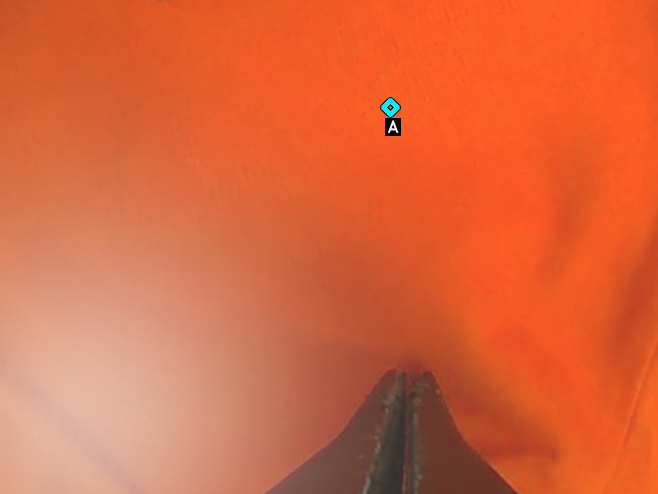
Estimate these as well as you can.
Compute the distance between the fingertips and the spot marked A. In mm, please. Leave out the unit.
58
